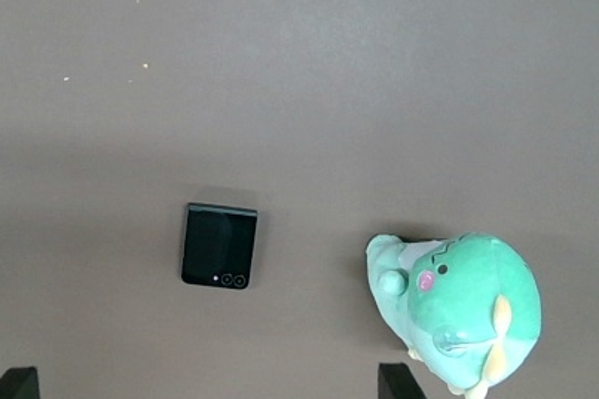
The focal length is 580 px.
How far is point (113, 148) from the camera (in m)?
0.58
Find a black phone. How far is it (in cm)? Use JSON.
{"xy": [219, 231], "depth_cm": 58.3}
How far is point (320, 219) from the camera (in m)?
0.60
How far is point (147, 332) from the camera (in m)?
0.61
